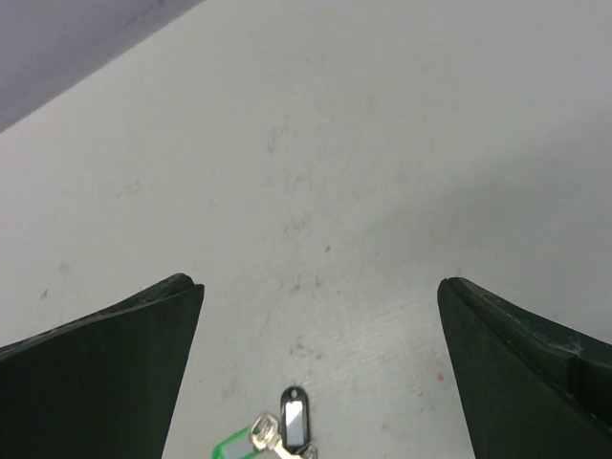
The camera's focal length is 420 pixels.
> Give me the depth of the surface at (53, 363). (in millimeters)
72 millimeters
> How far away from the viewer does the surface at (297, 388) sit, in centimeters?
32.6 centimeters
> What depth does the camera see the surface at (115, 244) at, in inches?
18.2 inches
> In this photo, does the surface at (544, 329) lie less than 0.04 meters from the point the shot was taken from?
No
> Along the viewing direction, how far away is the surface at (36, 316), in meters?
0.482 meters
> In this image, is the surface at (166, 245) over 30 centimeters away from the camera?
Yes
